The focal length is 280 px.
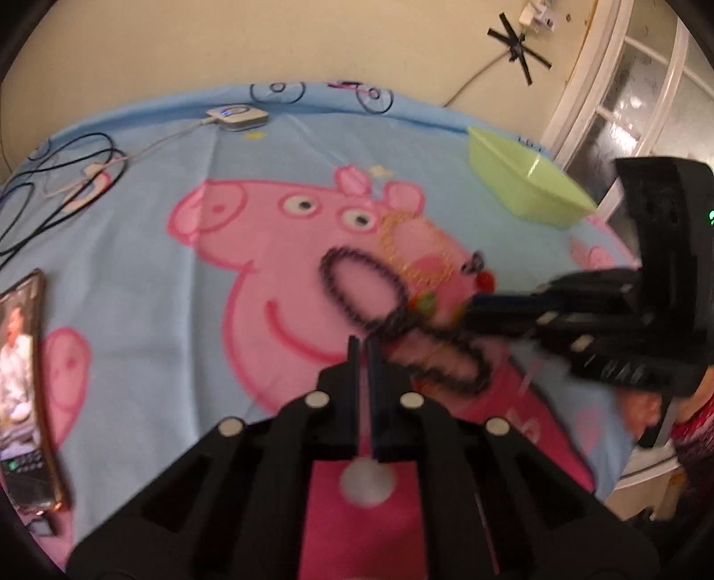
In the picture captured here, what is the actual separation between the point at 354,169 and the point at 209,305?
184mm

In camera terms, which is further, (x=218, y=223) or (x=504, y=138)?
(x=504, y=138)

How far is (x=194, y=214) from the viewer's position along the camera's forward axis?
167 mm

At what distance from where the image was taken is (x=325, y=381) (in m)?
0.091

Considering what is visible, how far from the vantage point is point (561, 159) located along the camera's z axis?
0.571 meters

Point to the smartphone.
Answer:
[22,393]

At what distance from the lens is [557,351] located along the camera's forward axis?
0.096 meters

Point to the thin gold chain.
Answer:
(414, 249)

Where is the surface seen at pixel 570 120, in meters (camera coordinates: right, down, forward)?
(0.569, -0.443, 0.485)

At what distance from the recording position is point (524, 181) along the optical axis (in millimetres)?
235

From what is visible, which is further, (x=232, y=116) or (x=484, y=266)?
(x=232, y=116)

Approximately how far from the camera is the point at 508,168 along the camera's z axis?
250 millimetres

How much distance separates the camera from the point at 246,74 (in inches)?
11.55

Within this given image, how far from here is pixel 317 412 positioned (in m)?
0.074

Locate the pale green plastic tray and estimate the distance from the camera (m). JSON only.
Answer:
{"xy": [525, 188], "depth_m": 0.237}

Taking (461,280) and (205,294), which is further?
(461,280)

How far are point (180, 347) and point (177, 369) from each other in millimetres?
12

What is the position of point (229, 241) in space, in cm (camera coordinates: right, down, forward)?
(-8.4, -2.6, 16.0)

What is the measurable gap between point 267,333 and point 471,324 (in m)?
0.109

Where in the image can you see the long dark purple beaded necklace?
(357, 285)

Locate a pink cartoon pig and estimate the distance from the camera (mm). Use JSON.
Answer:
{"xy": [245, 232], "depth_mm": 168}

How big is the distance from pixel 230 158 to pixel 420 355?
0.237 m
